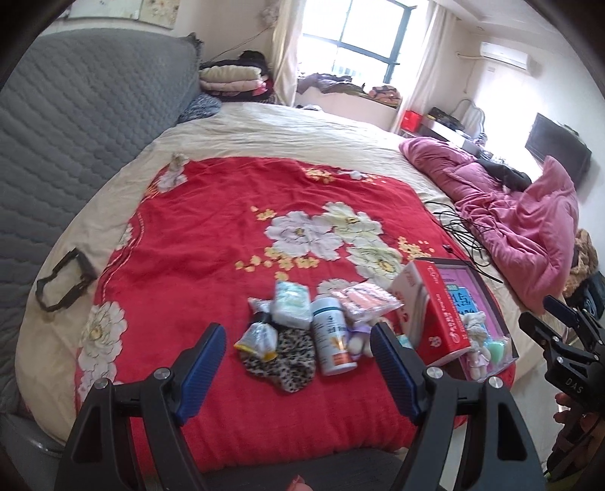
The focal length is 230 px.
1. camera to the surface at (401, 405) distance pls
2.9 inches or so.
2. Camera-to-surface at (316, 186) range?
I'd estimate 25.2 inches.
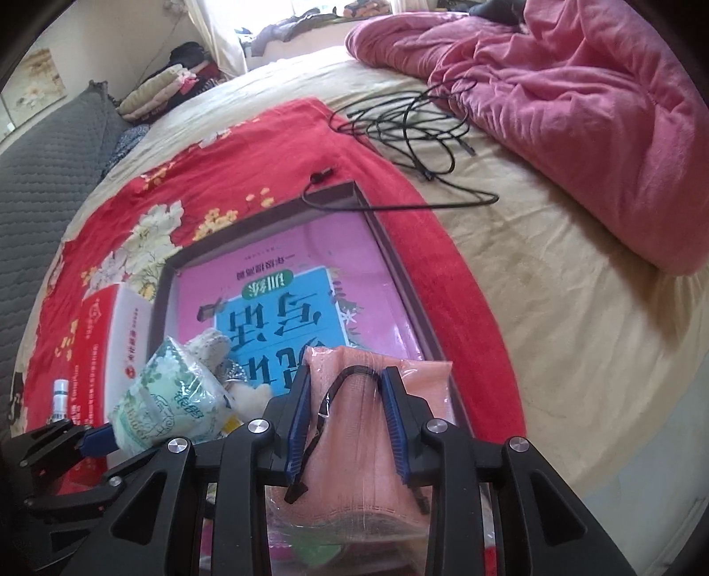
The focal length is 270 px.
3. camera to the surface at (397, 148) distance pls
12.2 inches or so.
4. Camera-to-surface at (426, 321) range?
I'd estimate 6.4 inches.
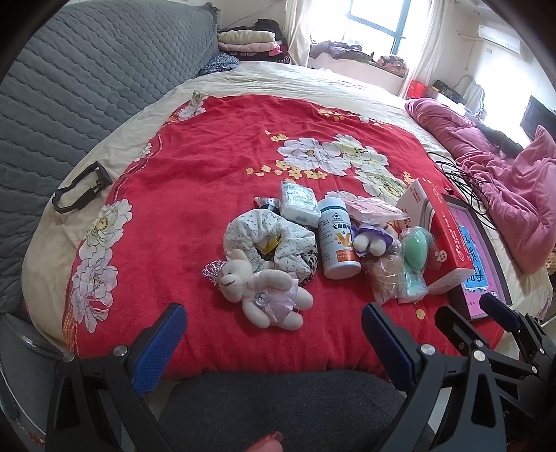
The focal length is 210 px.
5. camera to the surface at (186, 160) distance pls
14.2 inches or so.
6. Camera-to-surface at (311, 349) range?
I'd estimate 8.6 inches.
